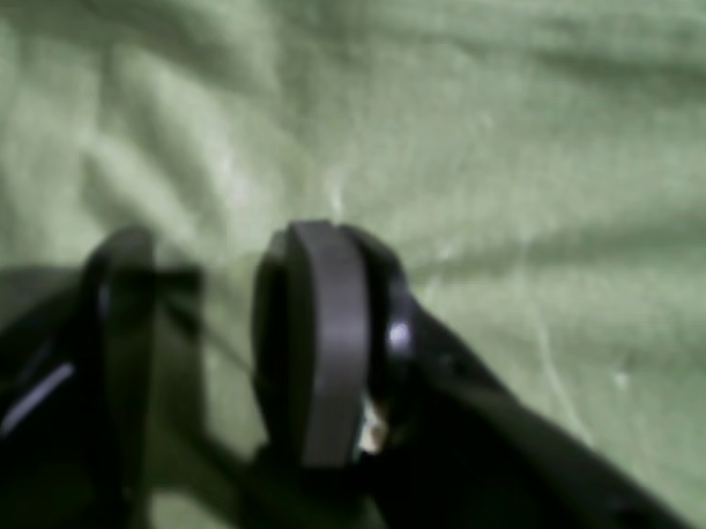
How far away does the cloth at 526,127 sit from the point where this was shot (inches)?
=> Around 5.7 inches.
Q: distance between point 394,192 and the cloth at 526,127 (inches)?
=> Around 1.2 inches.
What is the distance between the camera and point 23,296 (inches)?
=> Around 4.7 inches.
